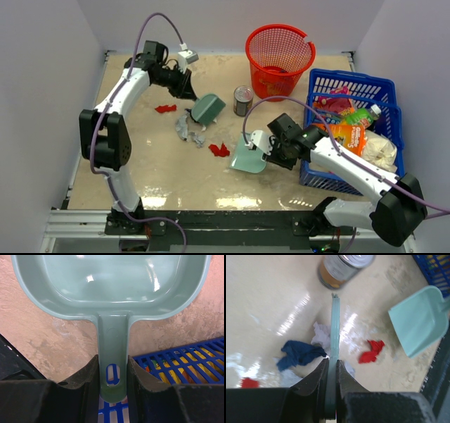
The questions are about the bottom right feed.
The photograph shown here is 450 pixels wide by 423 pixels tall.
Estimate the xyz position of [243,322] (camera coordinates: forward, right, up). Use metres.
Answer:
(0.242, -0.174, 0.032)

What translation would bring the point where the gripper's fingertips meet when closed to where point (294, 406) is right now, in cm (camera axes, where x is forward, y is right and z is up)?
(-10.5, -0.6, 0.3)

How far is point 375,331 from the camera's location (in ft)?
1.157

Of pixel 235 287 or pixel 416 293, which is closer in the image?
pixel 235 287

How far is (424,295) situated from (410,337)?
0.351 feet

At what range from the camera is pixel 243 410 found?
1.19 inches

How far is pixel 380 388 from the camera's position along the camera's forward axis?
358 mm

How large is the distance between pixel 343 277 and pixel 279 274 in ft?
0.422

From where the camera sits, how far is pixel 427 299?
33.3cm

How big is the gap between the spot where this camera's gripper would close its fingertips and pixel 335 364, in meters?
0.020

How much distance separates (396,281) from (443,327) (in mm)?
172

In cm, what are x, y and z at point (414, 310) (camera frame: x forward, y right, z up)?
(32.9, 18.0, 7.3)

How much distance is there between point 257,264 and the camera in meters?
0.252

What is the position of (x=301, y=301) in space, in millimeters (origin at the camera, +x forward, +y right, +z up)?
(282, -80, 80)

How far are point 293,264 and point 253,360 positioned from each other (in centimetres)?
20.5

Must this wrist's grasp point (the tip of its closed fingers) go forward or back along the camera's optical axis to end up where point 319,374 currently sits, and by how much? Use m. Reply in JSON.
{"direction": "back", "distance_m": 0.050}

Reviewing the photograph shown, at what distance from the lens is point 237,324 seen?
239 millimetres

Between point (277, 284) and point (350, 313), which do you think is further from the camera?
point (350, 313)

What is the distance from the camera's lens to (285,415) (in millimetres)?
36

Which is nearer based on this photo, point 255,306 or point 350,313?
point 255,306

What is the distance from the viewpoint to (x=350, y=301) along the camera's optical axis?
0.326m

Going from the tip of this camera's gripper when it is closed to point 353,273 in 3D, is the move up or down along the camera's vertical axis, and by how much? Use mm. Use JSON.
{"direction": "up", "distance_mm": 137}

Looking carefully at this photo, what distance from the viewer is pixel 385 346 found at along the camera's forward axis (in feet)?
1.197

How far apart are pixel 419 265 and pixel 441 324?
0.200 m

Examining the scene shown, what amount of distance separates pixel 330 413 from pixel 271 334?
218mm

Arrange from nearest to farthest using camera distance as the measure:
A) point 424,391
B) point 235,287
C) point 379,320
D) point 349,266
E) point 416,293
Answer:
1. point 349,266
2. point 235,287
3. point 416,293
4. point 379,320
5. point 424,391

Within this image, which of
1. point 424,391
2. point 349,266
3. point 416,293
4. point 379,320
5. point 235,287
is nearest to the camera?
point 349,266
